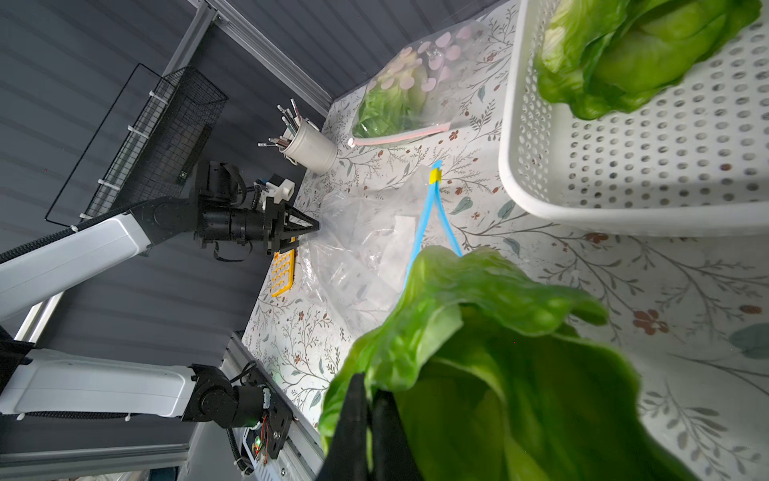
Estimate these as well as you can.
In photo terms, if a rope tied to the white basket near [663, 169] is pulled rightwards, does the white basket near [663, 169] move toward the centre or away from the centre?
Away from the centre
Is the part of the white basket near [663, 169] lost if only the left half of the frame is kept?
Yes
